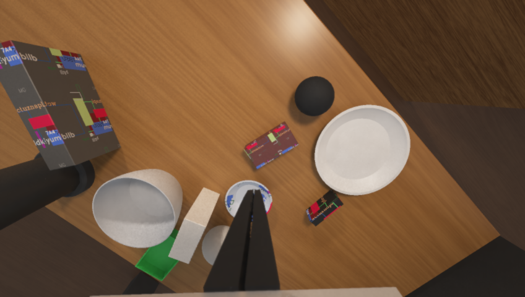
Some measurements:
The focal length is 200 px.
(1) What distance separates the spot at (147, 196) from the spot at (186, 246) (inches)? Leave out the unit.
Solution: 5
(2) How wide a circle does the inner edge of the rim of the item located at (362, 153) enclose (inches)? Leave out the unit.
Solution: 6
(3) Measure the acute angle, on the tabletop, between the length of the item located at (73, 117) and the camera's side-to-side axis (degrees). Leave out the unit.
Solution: 78
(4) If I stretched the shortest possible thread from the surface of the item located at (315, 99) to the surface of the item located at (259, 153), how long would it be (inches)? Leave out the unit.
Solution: 1
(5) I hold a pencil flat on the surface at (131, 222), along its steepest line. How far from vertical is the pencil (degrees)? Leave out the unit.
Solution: 14
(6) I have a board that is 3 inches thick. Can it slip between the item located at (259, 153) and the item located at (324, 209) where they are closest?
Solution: yes
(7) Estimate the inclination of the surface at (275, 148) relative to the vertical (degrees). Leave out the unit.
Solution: 90
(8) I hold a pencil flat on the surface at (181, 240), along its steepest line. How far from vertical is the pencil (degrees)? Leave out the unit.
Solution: 90
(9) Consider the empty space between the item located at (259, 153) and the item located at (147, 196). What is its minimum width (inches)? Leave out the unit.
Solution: 5
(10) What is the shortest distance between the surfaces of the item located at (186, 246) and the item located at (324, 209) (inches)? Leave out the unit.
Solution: 6
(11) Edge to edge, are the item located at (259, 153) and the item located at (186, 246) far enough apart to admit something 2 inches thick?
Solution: yes
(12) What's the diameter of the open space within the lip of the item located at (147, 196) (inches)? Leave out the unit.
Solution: 5
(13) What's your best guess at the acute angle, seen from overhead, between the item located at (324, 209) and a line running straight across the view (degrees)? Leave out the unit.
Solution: 45
